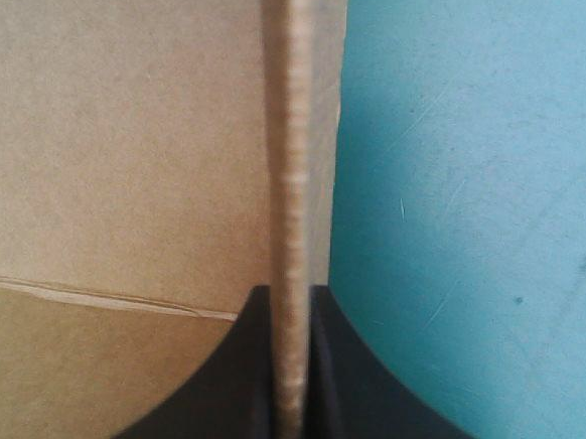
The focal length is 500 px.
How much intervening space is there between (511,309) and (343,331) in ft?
0.669

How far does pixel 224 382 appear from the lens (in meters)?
0.079

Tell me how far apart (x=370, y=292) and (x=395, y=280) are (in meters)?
0.016

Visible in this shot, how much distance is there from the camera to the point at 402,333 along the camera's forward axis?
0.283 meters

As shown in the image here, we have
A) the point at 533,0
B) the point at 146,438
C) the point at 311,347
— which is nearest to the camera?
the point at 146,438

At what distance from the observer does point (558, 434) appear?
10.33 inches

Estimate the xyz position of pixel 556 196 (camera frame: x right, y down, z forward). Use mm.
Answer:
(139, -12, 266)

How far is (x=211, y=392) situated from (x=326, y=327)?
0.029 meters

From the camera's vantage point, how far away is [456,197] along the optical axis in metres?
0.278

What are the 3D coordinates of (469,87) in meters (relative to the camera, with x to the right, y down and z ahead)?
(0.099, -0.074, 0.278)

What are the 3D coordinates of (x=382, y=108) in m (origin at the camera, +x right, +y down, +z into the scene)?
(0.052, -0.065, 0.290)

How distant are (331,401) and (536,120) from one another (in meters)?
0.245

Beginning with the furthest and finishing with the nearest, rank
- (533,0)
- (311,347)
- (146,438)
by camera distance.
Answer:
(533,0)
(311,347)
(146,438)

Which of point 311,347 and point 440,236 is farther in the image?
point 440,236

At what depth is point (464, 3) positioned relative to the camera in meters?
0.281

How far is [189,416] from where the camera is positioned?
0.069 meters

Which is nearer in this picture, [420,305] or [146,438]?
[146,438]

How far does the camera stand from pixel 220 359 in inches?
3.41

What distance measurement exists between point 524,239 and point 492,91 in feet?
0.271

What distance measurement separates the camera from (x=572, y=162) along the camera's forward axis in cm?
26.5

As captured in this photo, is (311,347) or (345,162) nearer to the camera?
(311,347)

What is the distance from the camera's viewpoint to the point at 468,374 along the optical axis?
27.4 centimetres
